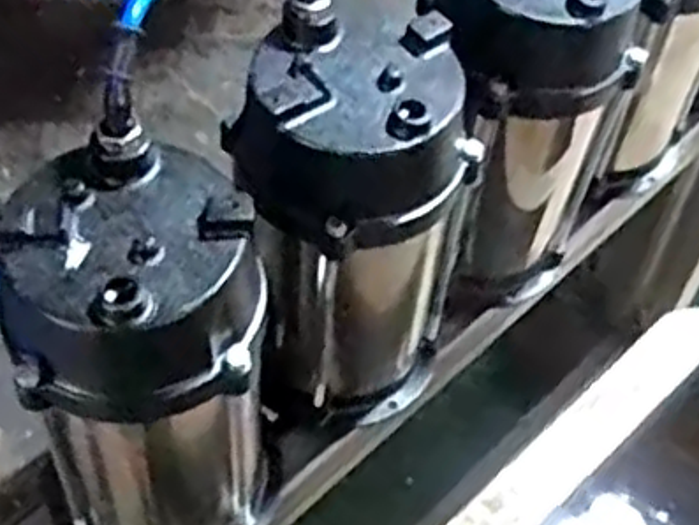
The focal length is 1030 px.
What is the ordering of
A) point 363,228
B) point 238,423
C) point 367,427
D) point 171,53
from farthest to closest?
point 171,53 > point 367,427 > point 238,423 > point 363,228

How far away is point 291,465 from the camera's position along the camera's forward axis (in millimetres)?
667

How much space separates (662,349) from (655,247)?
2.045 ft

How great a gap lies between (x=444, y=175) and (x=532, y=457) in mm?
239

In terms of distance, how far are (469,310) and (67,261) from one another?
0.350 m

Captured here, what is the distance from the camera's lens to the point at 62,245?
44.7 cm

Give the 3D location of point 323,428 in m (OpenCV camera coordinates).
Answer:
(-0.017, 0.109, 0.673)

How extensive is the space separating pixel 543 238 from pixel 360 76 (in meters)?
0.253

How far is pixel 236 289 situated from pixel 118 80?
0.106m

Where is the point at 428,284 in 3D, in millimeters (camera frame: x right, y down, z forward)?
(49, 14, 637)

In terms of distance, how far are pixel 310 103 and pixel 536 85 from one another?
0.147 meters

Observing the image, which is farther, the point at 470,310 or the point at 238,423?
the point at 470,310

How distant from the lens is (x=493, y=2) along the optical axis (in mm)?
563

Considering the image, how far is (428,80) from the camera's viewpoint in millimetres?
525

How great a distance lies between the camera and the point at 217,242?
45.9 cm

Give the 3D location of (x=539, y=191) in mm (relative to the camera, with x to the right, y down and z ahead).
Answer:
(126, -47, 680)

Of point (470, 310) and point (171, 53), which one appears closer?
point (470, 310)

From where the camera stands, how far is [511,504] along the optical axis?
66.0 cm

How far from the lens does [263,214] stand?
0.599 metres

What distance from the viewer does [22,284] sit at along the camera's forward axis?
17.38 inches

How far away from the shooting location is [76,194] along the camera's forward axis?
465mm

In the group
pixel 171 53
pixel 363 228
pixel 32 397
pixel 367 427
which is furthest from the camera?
pixel 171 53
